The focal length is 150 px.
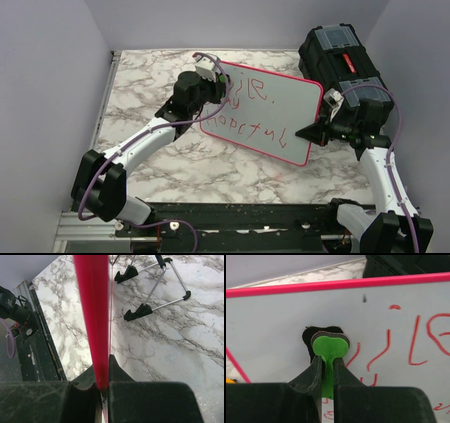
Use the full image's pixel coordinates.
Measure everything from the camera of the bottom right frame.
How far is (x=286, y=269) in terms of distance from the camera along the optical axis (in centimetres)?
48.5

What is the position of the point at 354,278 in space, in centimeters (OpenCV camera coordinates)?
(6.3, -23.3, 56.8)

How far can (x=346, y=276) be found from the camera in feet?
1.797

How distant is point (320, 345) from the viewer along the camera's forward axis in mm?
127

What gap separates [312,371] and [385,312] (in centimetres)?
7.9

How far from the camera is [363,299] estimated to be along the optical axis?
0.393 ft

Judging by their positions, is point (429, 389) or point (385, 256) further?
point (385, 256)

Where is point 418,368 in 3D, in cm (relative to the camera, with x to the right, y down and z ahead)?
(9.7, 3.6, 17.7)

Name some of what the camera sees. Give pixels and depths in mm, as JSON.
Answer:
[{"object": "small green-handled felt eraser", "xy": [330, 346], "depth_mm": 127}]

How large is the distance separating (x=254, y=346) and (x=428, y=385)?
8.69 inches

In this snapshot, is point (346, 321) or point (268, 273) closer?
point (346, 321)

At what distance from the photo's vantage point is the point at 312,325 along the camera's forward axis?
5.23 inches

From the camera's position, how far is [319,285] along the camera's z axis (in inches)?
4.39

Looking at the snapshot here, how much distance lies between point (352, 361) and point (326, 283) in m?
0.088

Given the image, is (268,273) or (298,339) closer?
(298,339)

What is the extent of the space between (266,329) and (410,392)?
0.132 m

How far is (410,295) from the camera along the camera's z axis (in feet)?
0.394

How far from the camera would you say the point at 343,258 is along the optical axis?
22.65 inches
